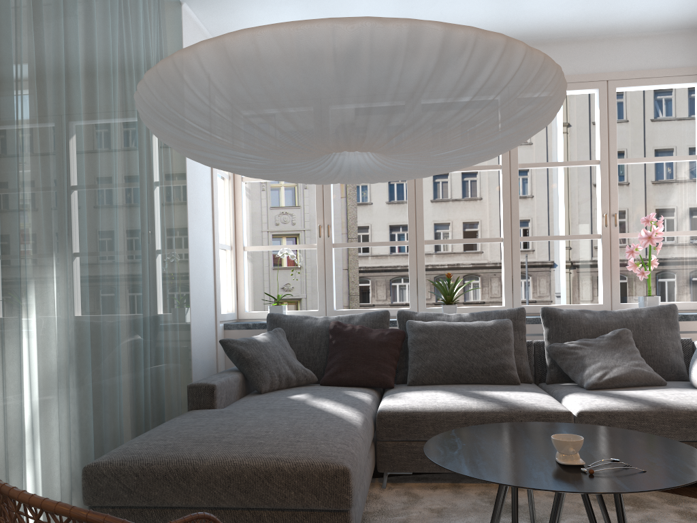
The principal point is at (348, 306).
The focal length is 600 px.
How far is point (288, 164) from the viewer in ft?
7.01

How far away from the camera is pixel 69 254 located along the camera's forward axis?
2414 mm

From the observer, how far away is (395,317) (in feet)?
14.8

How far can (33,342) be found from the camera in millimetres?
2179

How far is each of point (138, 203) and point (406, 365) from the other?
1829mm

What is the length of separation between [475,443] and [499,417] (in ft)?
3.15

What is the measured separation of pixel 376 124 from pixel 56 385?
157 cm

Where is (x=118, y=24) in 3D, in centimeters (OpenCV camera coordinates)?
(-110, -134, 286)

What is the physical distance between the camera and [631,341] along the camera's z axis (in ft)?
11.6

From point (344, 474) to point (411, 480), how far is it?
1.23 meters

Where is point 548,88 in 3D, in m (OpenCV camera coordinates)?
(0.59, -0.64, 1.77)

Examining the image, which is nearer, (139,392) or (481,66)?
(481,66)

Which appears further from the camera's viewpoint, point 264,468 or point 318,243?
point 318,243

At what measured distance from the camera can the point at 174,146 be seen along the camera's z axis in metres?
2.15

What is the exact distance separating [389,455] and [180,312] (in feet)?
4.87

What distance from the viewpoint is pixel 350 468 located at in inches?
80.6

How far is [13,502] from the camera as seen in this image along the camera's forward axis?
836 mm

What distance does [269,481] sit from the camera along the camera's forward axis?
2.04 m

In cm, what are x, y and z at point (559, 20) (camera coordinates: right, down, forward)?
(141, -191, 402)

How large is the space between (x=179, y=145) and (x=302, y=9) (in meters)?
2.17

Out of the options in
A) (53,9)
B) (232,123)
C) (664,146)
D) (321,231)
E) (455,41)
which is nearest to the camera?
(455,41)

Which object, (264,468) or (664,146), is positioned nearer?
(264,468)

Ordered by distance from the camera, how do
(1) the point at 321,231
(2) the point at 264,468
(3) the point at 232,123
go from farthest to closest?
(1) the point at 321,231 → (2) the point at 264,468 → (3) the point at 232,123
